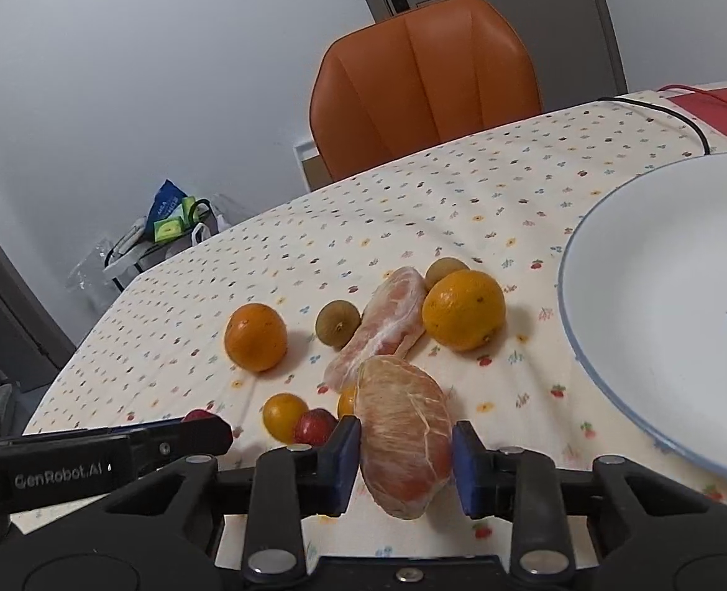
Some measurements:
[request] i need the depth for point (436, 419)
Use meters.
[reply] Roughly 0.13 m.
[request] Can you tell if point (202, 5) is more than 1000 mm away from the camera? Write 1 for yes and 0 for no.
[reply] 1
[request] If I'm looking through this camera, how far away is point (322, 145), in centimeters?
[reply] About 94 cm from the camera.
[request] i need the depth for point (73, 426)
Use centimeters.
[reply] Looks like 35 cm.
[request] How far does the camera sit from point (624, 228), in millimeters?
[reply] About 199 mm.
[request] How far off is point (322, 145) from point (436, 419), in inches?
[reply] Roughly 35 in in a straight line.
